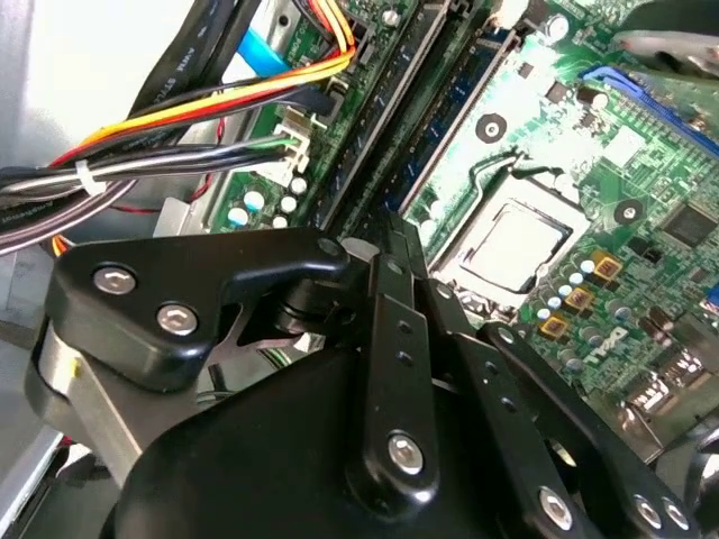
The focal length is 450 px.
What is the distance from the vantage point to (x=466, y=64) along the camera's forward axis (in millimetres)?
148

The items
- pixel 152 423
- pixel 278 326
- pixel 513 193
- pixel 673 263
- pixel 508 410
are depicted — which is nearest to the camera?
pixel 152 423

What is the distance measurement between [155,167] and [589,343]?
213mm

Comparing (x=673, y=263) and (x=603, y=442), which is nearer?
(x=603, y=442)

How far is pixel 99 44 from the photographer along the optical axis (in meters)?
0.167

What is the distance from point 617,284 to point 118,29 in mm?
238

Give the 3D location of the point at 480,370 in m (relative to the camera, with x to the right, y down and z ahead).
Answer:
(0.026, 0.022, 0.093)

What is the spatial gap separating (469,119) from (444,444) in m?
0.126

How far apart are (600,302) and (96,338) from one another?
216mm

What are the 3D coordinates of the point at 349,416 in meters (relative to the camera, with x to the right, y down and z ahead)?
(-0.001, 0.025, 0.075)

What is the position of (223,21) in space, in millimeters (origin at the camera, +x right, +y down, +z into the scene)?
(-32, -57, 104)

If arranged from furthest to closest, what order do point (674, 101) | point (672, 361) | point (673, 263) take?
point (672, 361) > point (673, 263) > point (674, 101)

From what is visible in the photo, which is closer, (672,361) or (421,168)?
(421,168)

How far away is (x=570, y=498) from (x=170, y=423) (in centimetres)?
6.4

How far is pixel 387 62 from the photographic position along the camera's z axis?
0.150 metres

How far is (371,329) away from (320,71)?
0.075m

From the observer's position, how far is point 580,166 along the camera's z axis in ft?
0.586

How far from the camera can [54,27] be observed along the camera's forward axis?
0.164 m

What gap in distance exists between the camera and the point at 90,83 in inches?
6.78

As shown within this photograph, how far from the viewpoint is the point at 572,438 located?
0.100 meters

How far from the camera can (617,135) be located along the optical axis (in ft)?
0.566

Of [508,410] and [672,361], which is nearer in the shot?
[508,410]

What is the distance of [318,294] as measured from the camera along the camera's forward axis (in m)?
0.112
